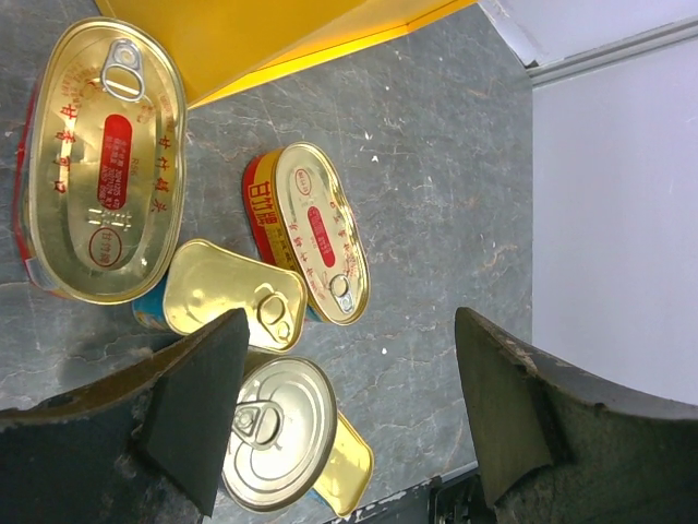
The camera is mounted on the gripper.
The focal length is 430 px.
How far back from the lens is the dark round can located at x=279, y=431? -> about 8.3 inches
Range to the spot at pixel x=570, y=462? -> about 2.7 inches
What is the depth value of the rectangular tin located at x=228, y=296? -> about 10.1 inches
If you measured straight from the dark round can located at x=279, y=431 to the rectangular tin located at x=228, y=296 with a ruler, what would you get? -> about 3.4 inches
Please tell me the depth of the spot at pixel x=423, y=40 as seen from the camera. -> about 21.5 inches
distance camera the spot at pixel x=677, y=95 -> about 29.3 inches
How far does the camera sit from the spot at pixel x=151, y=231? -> about 9.0 inches
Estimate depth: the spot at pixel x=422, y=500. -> about 19.2 inches
